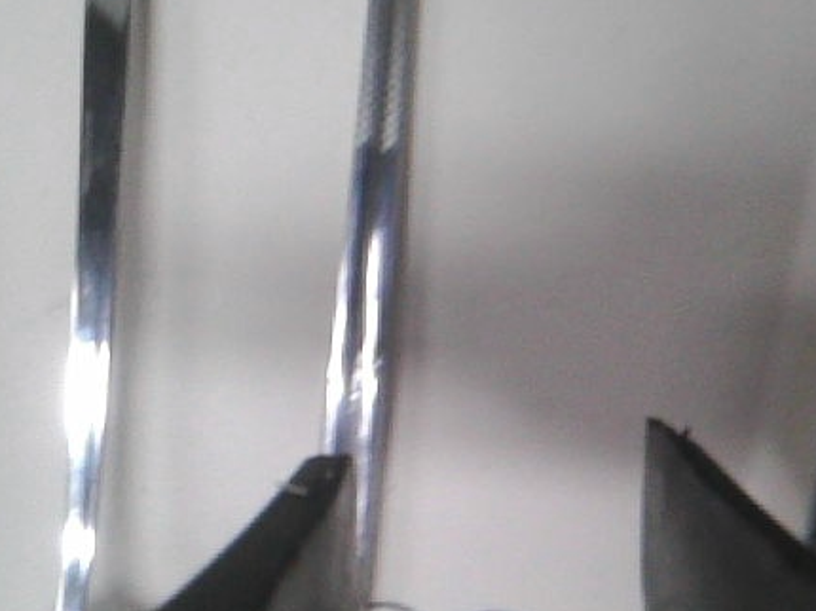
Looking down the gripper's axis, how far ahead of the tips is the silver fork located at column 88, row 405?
5.5 centimetres.
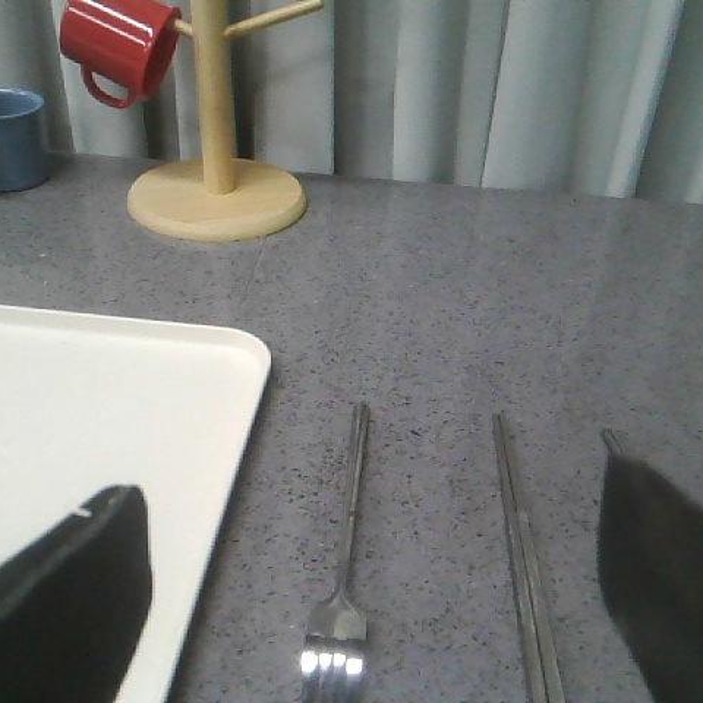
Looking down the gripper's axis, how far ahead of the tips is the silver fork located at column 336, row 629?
14.0 centimetres.
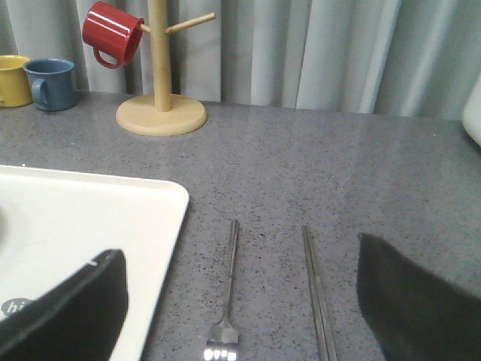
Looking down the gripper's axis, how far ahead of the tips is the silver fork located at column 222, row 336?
13.7 centimetres.
